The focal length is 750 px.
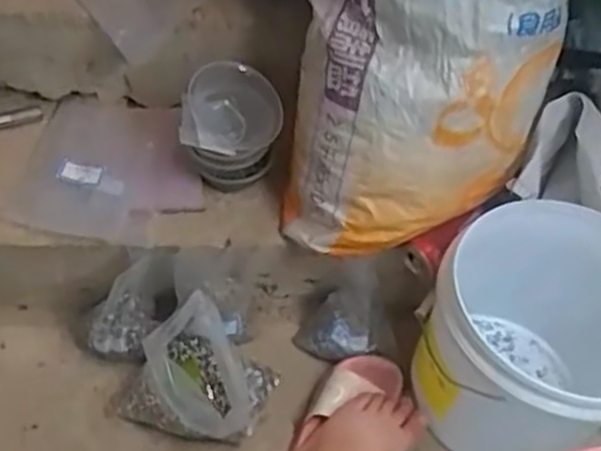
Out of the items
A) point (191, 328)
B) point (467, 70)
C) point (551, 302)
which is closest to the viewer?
point (467, 70)

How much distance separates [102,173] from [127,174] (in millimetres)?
36

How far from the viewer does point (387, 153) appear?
0.919m

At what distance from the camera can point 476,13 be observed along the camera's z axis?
0.836 meters

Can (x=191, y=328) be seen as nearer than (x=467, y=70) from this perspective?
No

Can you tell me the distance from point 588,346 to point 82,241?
74.1 cm

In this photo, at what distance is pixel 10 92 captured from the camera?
3.622 ft

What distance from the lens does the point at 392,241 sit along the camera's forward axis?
985 millimetres

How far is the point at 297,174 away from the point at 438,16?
0.953ft

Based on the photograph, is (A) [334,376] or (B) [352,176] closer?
(B) [352,176]

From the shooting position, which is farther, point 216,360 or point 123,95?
point 123,95

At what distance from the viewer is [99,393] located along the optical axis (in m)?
1.055

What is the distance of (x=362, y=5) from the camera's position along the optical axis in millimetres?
859

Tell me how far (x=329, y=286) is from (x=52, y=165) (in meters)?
0.431

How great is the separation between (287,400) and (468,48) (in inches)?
20.86

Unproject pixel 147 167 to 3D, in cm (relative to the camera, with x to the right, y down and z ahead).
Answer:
(-21.8, -8.3, 106.1)

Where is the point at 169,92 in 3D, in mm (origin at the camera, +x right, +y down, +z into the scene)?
(-200, -204, 1140)

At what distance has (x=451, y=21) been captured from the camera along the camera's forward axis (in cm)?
84.2

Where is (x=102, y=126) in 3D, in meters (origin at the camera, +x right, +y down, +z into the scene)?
(-0.297, -0.149, 1.108)

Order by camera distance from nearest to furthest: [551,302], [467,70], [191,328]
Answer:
[467,70]
[191,328]
[551,302]

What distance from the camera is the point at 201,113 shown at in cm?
100.9

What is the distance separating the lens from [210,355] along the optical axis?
102.6 cm

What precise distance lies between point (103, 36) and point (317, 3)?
1.056 feet
